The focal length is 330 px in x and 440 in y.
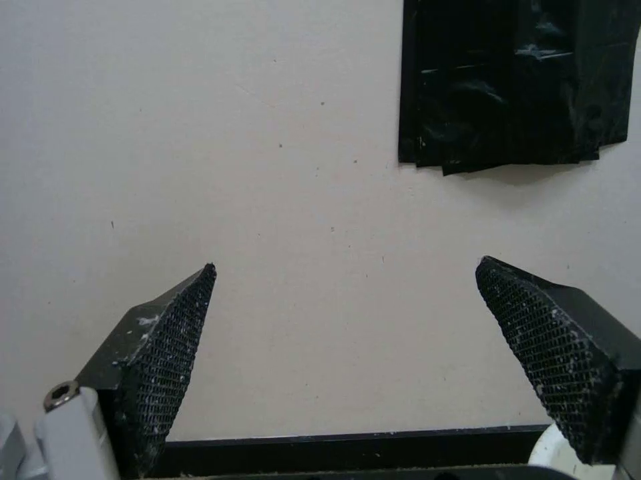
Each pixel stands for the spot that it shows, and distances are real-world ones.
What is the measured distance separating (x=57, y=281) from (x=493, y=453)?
29.39 inches

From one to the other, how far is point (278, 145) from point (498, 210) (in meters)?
0.332

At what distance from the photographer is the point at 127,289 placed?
51.2 centimetres

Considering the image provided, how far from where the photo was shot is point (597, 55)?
416 mm

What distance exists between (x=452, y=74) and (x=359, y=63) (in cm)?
12.3

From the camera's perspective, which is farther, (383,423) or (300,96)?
(383,423)

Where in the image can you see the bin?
[548, 455]

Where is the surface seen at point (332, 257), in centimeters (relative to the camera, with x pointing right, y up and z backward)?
(2.2, -1.6, -50.0)

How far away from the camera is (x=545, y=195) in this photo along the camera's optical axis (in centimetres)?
47.5

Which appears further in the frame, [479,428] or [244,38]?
[479,428]

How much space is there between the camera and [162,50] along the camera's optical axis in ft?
1.443

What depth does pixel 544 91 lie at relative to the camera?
42.0 cm

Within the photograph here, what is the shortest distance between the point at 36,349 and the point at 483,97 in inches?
29.36

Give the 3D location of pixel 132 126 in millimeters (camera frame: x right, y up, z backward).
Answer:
(-265, 126, -461)

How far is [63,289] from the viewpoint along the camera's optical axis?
0.513 m

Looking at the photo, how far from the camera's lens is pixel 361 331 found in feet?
1.727

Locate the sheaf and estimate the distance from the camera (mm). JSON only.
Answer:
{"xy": [514, 81], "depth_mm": 419}

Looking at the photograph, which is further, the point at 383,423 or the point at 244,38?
the point at 383,423

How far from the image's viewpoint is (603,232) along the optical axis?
48.3cm
